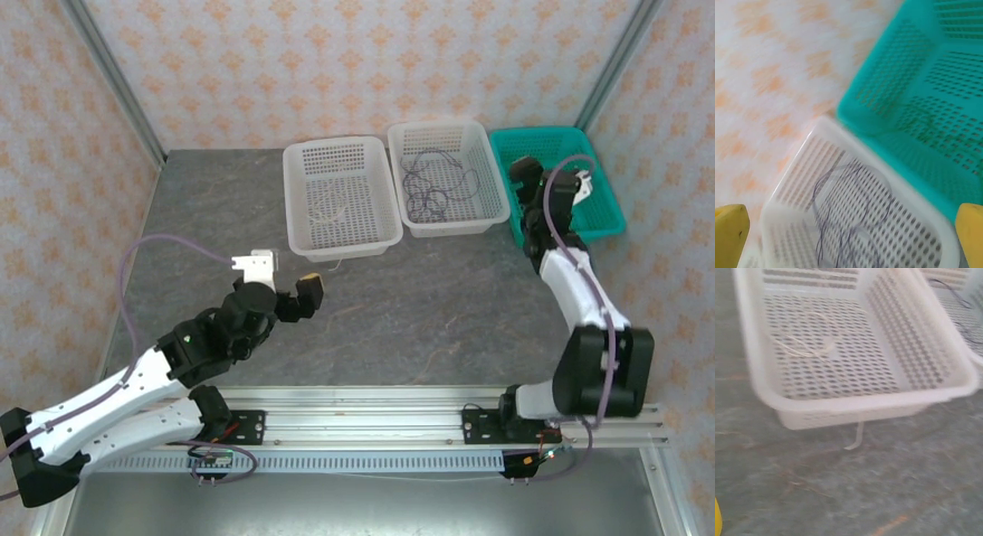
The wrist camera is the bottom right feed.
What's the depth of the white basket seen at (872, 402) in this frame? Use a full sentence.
From the viewpoint of this photo, the white basket seen at (872, 402) is 28.4 cm away.

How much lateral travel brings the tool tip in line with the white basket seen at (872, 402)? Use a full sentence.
The sideways correction needed to align the end effector with the white basket seen at (872, 402) is 0.6 cm right.

